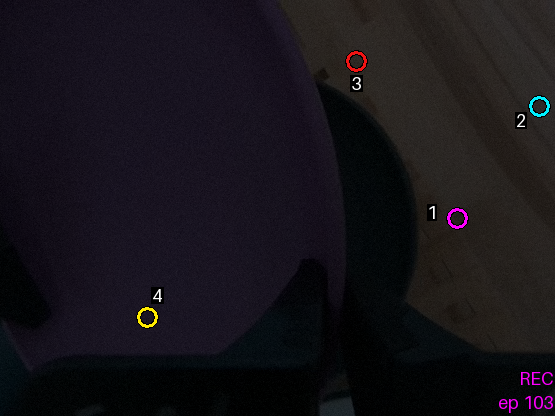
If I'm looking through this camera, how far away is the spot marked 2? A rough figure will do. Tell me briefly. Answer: 0.37 meters, roughly.
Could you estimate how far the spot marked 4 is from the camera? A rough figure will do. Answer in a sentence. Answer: I'd say 0.17 meters.
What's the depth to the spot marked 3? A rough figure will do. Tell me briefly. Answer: Somewhere near 0.43 meters.
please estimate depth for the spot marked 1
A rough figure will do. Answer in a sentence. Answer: The camera is 0.39 meters from the spot marked 1.
